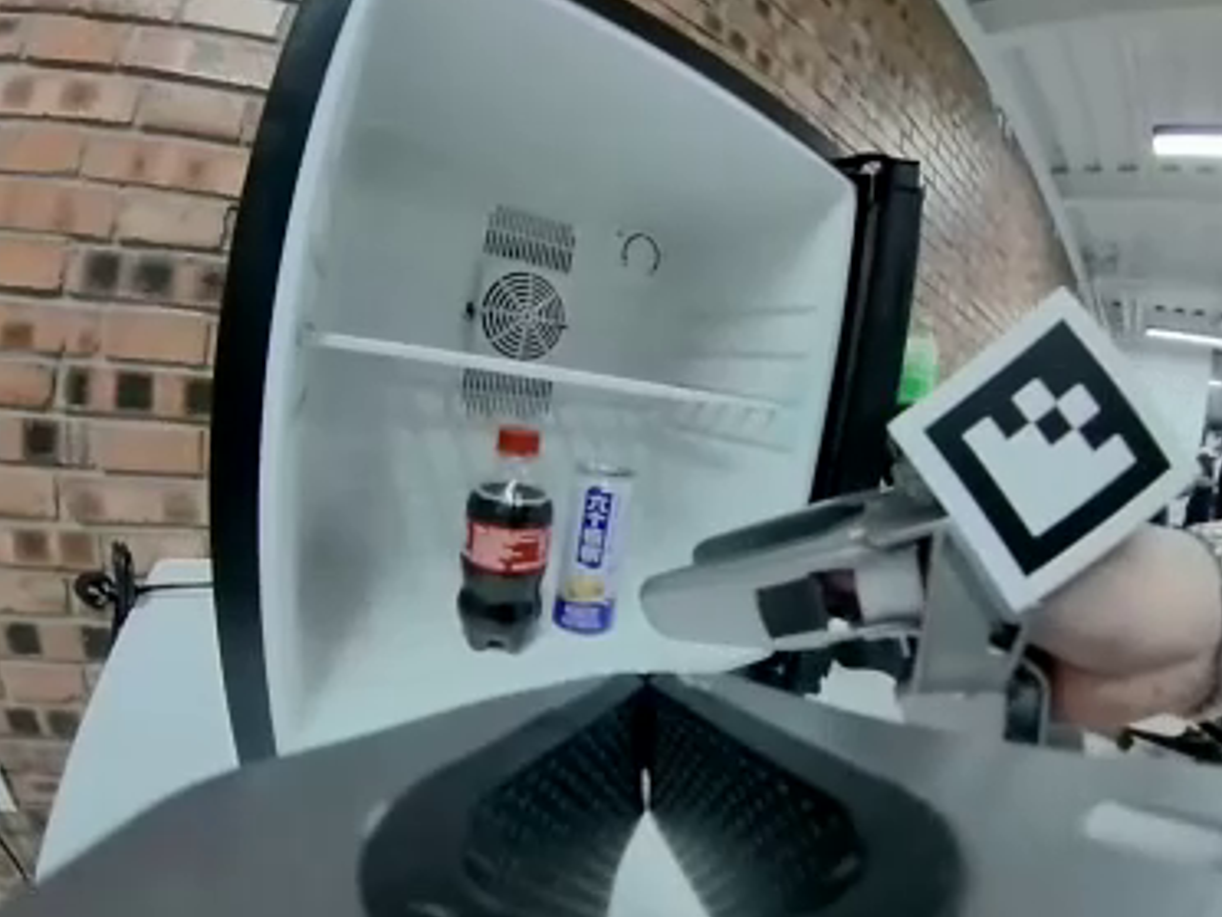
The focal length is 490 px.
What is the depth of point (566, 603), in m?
0.38
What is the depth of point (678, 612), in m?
0.18
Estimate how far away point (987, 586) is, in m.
0.12
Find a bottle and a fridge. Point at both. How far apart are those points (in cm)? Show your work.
Bottle: at (504, 511), depth: about 31.5 cm
Fridge: at (520, 208), depth: about 42.6 cm
Gap in the image plane: about 25.8 cm
Depth gap = 42.6 - 31.5 = 11.1 cm
Straight-line distance = sqrt(gap in the image plane^2 + depth gap^2) = sqrt(25.8^2 + 11.1^2) = 28.1 cm
